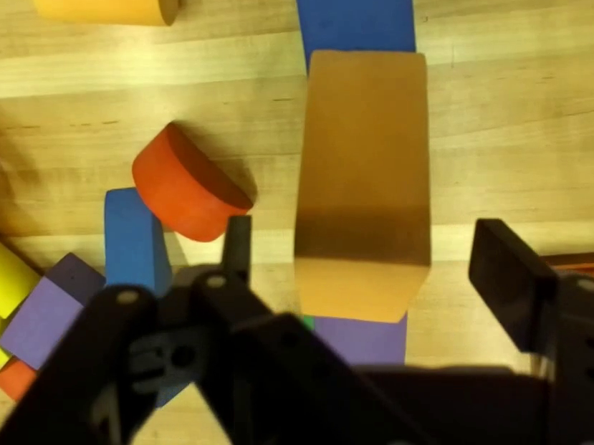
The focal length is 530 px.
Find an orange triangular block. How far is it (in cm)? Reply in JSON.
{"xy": [363, 221], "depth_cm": 14.6}
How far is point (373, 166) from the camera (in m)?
0.151
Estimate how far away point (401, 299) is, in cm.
16.6
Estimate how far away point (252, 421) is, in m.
0.102
